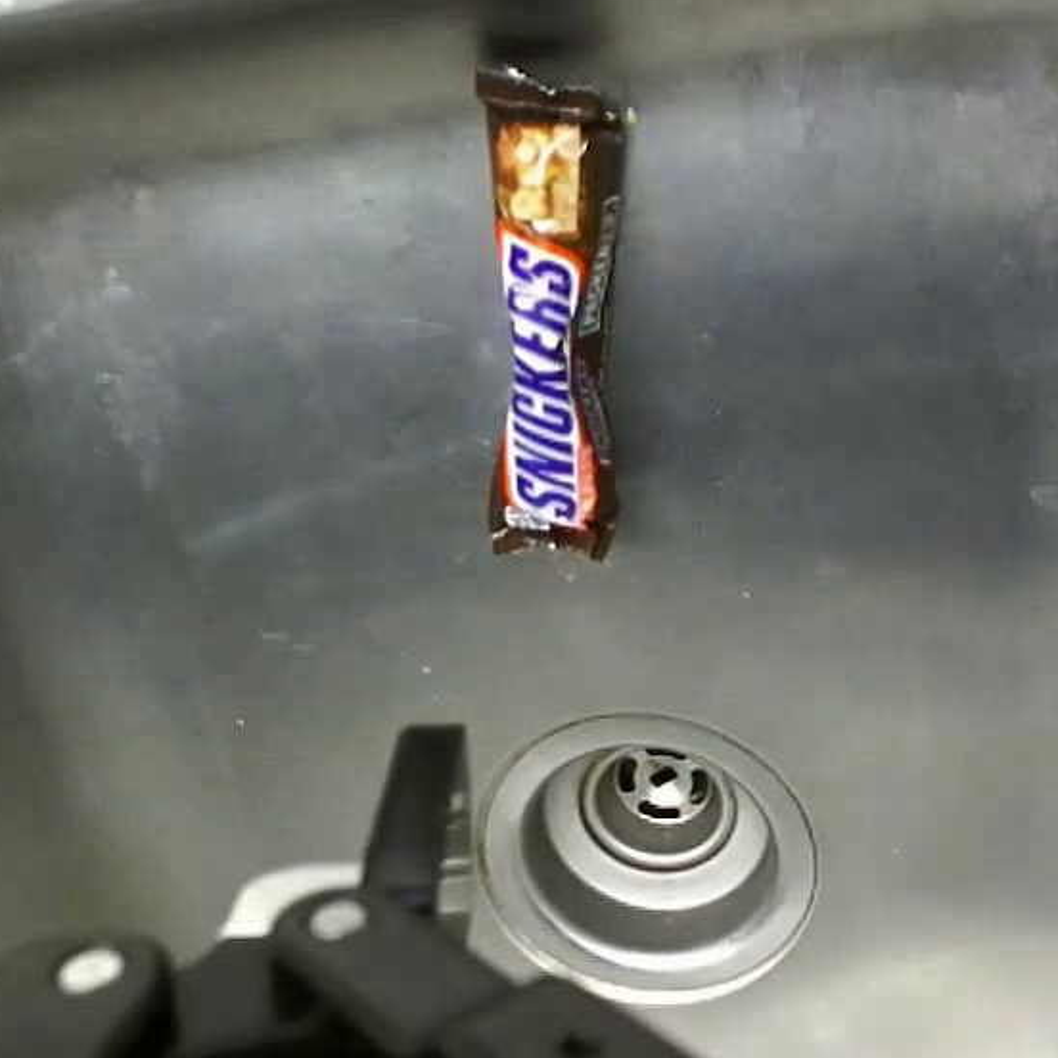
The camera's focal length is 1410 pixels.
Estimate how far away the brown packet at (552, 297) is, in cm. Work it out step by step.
Physical span ≈ 12.1 cm
Opposite edges: (552, 85), (552, 547)
Span in the image = 547 - 85 = 462 px
Distance = focal length × physical span / span in the image = 1410 × 12.1 / 462 = 36.9 cm
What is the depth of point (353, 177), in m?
0.37
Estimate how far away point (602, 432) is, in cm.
38.4
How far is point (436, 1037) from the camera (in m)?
0.09
